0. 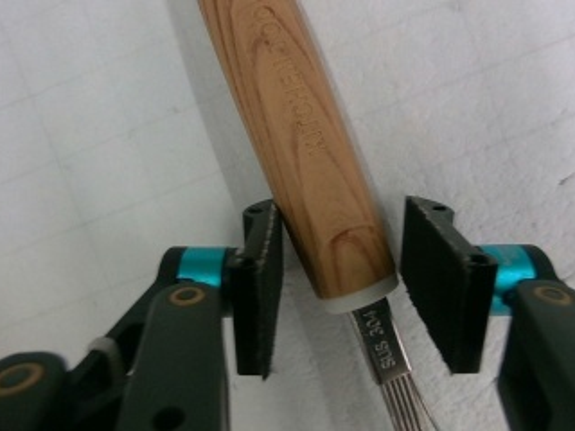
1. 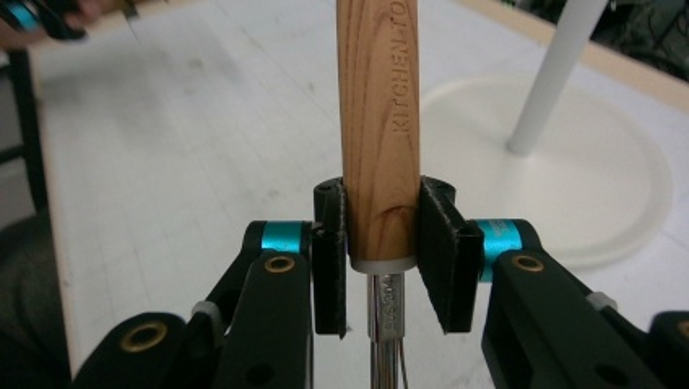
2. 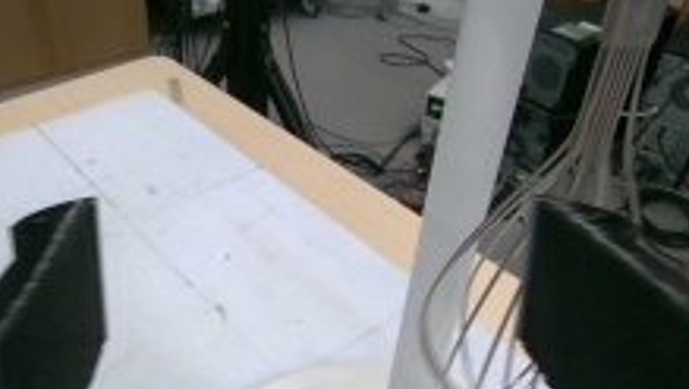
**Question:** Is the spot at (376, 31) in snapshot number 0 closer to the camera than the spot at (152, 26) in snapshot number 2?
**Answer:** yes

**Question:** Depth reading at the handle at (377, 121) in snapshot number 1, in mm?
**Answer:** 91 millimetres

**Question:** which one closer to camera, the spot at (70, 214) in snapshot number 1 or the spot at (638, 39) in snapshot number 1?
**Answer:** the spot at (70, 214) in snapshot number 1

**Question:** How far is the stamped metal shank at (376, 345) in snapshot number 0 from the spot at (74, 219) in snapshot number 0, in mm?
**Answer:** 93 millimetres

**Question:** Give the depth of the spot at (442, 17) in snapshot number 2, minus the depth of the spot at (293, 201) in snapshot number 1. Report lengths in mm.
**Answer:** 2328 millimetres

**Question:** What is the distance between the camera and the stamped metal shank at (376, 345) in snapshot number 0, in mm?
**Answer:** 101 millimetres

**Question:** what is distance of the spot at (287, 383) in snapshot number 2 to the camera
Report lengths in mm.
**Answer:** 392 millimetres

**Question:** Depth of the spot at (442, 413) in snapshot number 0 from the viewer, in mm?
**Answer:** 110 millimetres

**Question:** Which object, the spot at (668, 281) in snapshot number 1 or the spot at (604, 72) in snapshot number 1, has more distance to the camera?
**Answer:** the spot at (604, 72) in snapshot number 1

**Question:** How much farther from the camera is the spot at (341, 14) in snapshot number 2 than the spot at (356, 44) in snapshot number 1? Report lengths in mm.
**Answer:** 2506 millimetres

